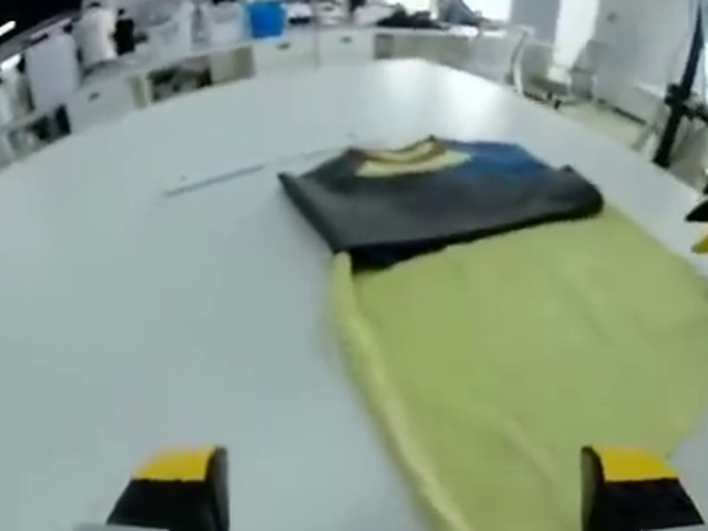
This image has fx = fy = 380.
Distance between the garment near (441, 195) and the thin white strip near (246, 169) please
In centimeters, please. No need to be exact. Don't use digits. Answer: twenty-three centimetres
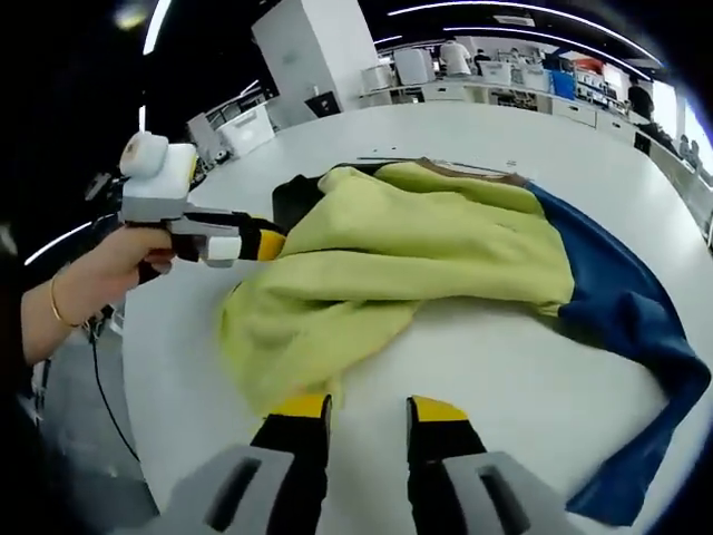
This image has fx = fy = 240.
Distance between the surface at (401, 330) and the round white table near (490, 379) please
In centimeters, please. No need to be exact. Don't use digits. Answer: six centimetres
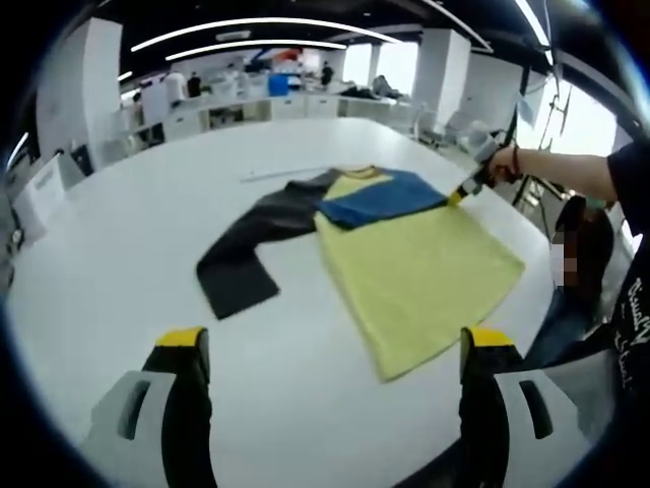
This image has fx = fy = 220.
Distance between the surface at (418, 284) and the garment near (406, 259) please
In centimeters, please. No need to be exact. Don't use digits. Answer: four centimetres
